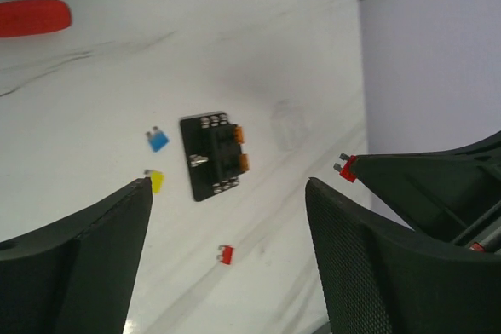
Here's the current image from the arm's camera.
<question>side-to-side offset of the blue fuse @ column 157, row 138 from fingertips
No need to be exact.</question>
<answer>0.06m left.</answer>
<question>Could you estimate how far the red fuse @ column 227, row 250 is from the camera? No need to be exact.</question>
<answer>0.37m.</answer>
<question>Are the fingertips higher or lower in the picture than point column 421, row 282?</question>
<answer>Higher.</answer>
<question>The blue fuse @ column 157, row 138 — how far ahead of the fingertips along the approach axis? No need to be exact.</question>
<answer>0.12m.</answer>
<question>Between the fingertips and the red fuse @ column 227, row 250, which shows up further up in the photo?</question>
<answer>The fingertips.</answer>
